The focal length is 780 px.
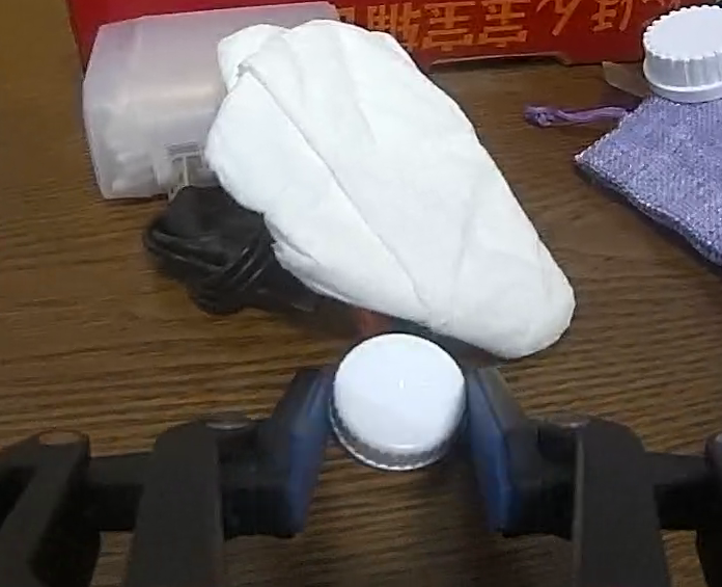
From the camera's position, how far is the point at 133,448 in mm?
170

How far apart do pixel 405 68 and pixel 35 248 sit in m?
0.12

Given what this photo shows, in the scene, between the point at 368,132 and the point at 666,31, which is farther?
the point at 666,31

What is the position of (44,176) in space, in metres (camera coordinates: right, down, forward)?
(-0.111, -0.038, 0.253)

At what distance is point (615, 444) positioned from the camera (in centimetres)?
9.9

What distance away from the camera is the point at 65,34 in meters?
0.34

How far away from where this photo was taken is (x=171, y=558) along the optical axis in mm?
74

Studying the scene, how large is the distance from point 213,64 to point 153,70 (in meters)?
0.02

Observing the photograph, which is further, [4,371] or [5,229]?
[5,229]

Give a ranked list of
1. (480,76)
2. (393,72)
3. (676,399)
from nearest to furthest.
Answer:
(676,399), (393,72), (480,76)

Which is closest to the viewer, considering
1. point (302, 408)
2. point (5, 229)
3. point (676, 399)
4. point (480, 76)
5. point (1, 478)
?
point (1, 478)

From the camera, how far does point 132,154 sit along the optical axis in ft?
0.72

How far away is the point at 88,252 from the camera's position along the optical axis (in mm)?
221

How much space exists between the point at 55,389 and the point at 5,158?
121 mm

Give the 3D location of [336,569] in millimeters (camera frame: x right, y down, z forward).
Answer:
(-5, 55, 148)

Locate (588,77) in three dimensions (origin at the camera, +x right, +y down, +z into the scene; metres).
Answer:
(0.091, -0.086, 0.293)

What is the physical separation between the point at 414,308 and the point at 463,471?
3.7 centimetres

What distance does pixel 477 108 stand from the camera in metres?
0.27

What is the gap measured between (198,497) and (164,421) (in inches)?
3.70

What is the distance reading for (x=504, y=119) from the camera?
268 mm

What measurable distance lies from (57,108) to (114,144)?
0.09 metres

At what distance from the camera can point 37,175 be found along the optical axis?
0.834ft
